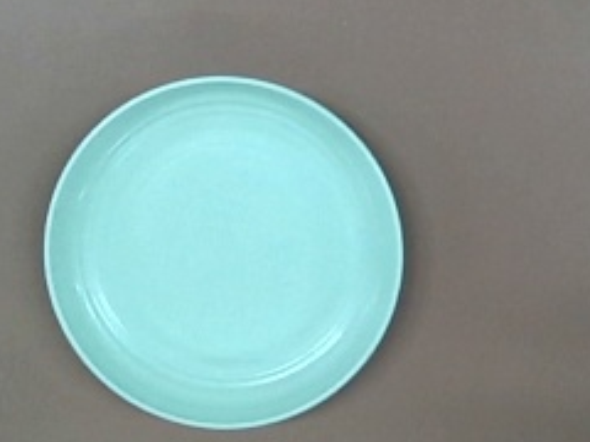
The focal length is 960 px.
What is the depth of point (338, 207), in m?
0.55
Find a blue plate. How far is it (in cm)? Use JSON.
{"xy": [220, 239], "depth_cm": 54.8}
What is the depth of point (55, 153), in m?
0.55
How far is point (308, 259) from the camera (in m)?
0.55
